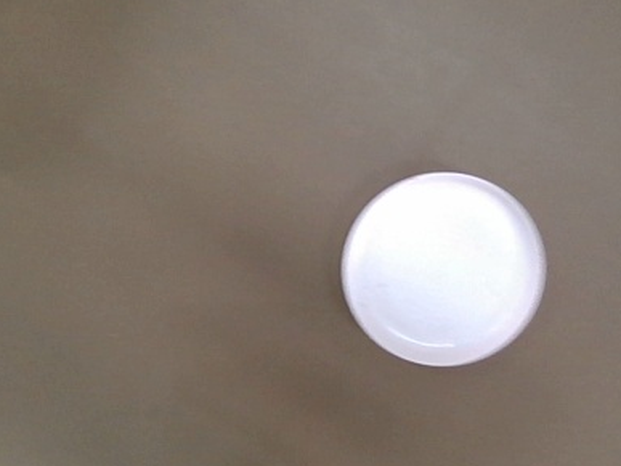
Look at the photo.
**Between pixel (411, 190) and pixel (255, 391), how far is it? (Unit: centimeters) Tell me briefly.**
Taking depth into account, pixel (255, 391) and pixel (411, 190) are 25.7 centimeters apart.

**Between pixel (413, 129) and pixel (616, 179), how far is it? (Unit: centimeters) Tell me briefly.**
Taking depth into account, pixel (616, 179) and pixel (413, 129) are 19.6 centimeters apart.

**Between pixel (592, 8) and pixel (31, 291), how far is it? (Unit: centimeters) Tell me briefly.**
Taking depth into account, pixel (31, 291) and pixel (592, 8) are 60.2 centimeters apart.

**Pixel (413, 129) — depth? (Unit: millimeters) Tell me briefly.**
Seen from the camera, pixel (413, 129) lies at a depth of 580 millimeters.

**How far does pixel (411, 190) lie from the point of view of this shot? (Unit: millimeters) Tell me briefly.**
Seen from the camera, pixel (411, 190) lies at a depth of 581 millimeters.

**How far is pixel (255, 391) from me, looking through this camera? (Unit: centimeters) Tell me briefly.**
From where the picture was taken, pixel (255, 391) is about 63.2 centimeters away.

